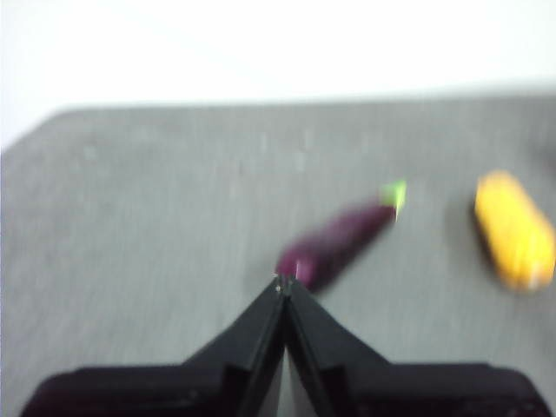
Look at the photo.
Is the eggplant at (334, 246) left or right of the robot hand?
right
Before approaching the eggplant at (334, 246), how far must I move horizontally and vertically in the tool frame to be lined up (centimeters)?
right by 4.0, then down by 6.6
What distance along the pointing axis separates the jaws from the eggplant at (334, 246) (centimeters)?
16.9
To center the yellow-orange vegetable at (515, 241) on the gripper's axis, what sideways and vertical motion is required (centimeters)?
right by 18.4, then down by 6.3
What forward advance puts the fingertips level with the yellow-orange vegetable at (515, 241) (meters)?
0.173
